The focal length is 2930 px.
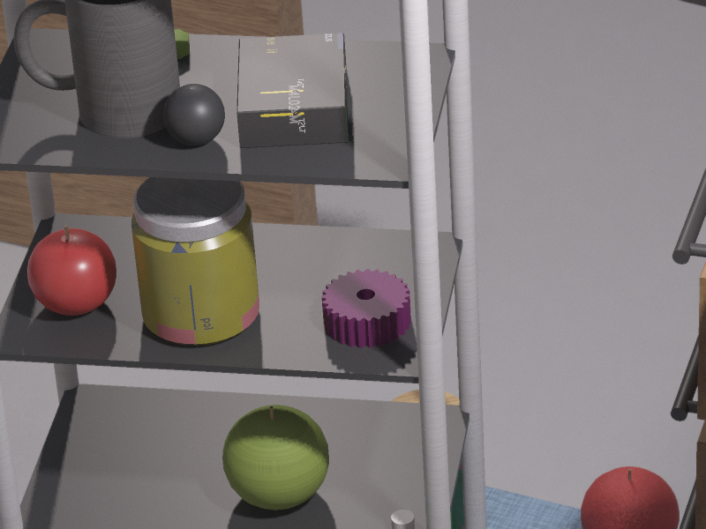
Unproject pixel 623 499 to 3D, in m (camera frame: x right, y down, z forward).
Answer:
(0.204, 0.177, 2.203)

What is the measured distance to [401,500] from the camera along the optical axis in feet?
6.785

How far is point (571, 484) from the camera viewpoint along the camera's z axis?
3.696m

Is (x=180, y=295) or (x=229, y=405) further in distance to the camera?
(x=229, y=405)

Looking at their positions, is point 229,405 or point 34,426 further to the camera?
point 34,426

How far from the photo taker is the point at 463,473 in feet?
7.162

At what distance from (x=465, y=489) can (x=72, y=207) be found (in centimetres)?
199.1

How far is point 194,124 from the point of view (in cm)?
186.1

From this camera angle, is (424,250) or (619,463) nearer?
(424,250)

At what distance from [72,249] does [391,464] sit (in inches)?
11.58

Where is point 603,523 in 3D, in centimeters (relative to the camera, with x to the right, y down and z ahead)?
(18.9, 19.5, 220.6)

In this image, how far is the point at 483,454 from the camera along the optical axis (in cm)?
217.4

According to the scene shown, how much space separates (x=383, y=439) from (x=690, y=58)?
248.2 cm

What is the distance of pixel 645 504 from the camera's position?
2201 mm

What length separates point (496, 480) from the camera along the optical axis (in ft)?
12.172

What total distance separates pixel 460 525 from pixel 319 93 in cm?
49.6

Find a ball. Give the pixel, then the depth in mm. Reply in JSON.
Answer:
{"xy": [193, 115], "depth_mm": 1860}

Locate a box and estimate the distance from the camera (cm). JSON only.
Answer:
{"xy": [292, 91], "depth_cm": 188.2}

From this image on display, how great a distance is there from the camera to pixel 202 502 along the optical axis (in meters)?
2.077
